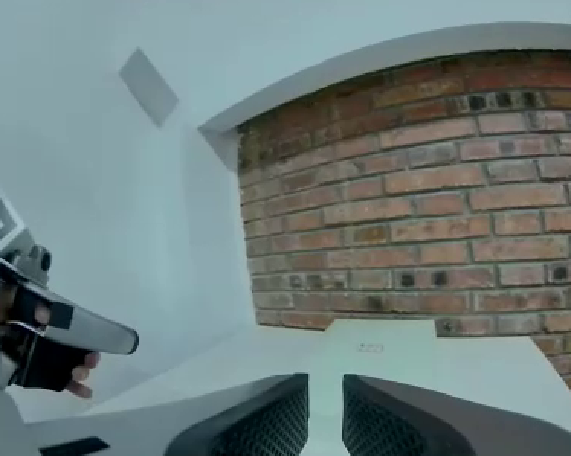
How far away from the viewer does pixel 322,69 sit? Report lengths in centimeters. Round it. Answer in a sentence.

The depth of pixel 322,69 is 49 cm.

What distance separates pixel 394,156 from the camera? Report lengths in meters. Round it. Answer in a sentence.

Pixel 394,156 sits 0.51 m from the camera.

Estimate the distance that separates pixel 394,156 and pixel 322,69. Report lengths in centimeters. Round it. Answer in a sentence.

The 3D distance between pixel 394,156 and pixel 322,69 comes to 27 cm.

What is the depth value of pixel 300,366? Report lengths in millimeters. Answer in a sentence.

Seen from the camera, pixel 300,366 lies at a depth of 444 mm.

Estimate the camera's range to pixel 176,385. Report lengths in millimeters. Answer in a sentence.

The range from the camera to pixel 176,385 is 432 mm.

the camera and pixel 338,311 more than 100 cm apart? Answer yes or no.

no

